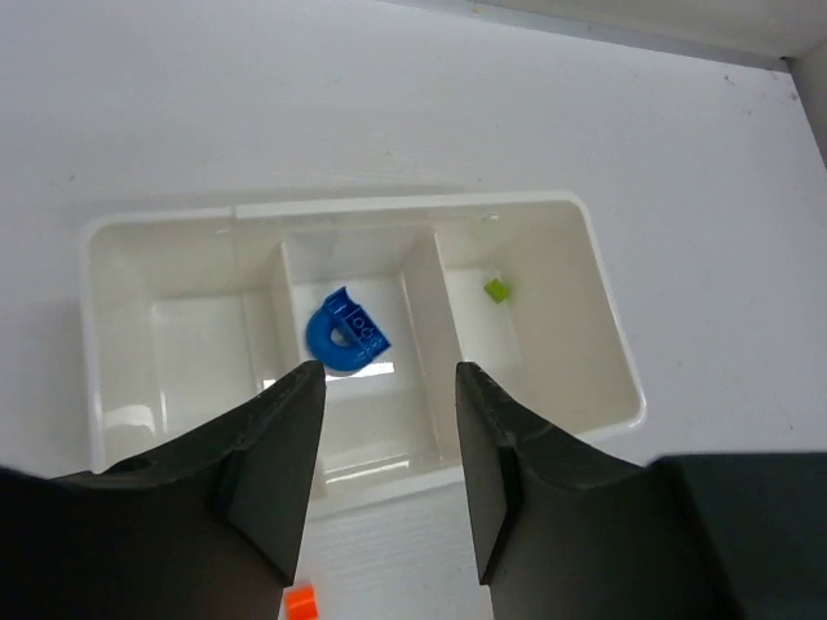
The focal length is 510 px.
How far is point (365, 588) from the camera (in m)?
0.29
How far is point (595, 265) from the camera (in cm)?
29.4
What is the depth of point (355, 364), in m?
0.31
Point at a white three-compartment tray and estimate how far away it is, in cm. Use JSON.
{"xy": [202, 297], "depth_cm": 30.6}
